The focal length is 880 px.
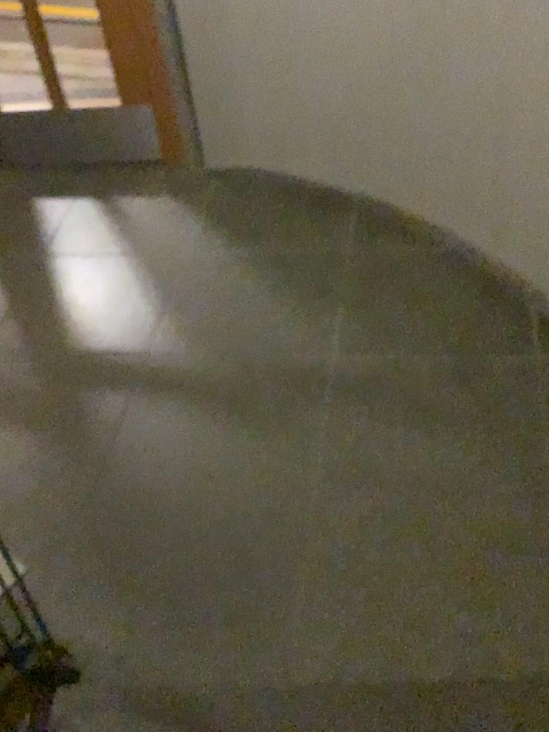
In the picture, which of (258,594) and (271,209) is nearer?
(258,594)

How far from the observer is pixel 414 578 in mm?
2530

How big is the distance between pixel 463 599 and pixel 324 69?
226 cm

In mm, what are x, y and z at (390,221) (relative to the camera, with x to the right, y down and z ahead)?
(504, -629, 3840)

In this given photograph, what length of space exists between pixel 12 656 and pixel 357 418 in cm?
132

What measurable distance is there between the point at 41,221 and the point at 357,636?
267 centimetres

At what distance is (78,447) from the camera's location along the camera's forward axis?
3.07 m

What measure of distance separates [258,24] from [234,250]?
972 millimetres

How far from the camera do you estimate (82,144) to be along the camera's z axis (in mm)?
4532

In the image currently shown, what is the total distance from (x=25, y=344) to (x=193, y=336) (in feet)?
2.26

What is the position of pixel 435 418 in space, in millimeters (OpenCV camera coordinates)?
(535, 175, 2964)

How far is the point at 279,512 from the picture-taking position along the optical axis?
2770mm

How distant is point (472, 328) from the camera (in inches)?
129

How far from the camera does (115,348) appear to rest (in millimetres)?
3435

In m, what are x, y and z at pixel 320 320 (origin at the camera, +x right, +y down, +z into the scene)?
(0.18, -0.18, 3.42)

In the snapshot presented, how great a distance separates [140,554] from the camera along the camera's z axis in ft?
8.90

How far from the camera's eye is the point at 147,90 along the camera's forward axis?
13.9ft

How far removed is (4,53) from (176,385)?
216cm

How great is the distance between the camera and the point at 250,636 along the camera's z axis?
2464mm
